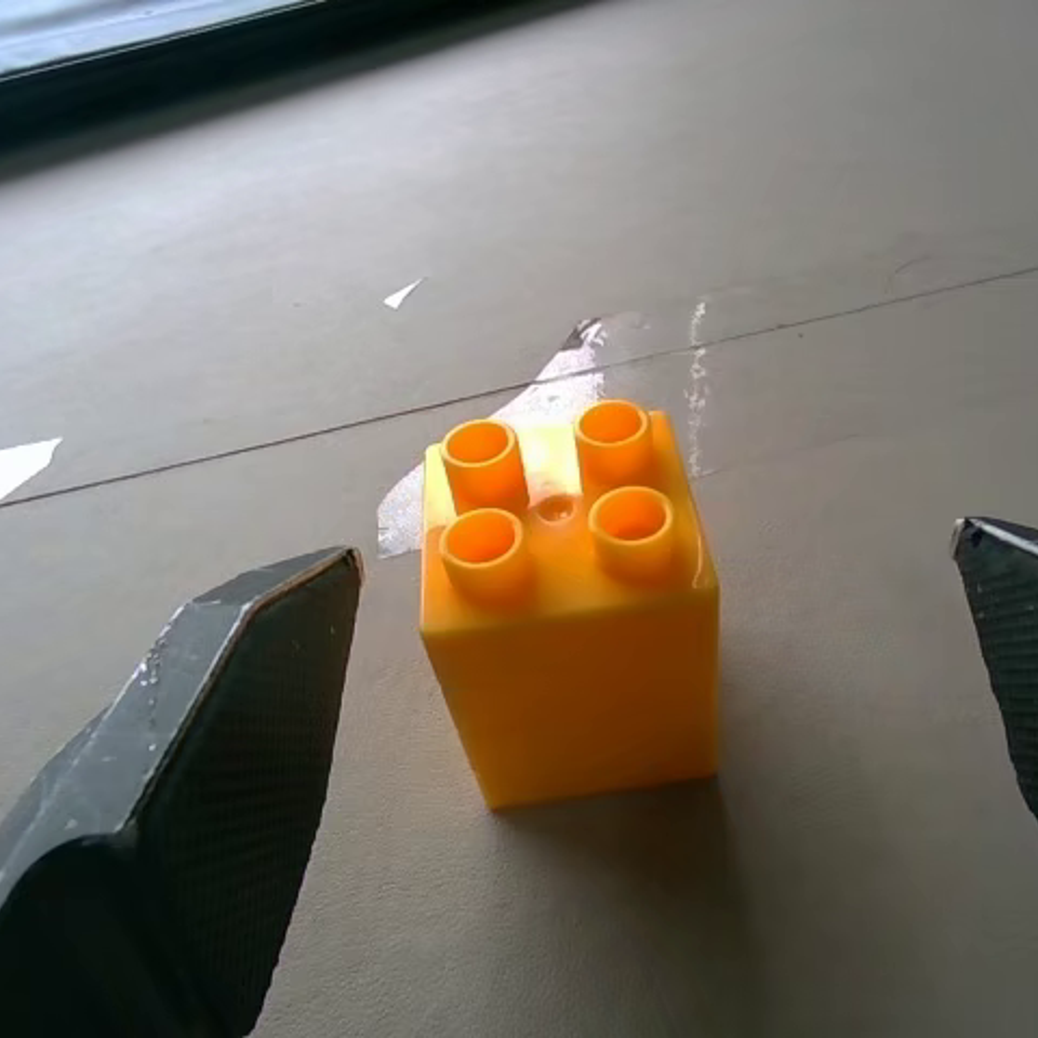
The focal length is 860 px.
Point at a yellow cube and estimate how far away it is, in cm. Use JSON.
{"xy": [567, 567], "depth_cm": 9.4}
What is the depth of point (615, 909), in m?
0.101
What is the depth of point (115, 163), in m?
0.311
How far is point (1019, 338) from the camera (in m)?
0.175
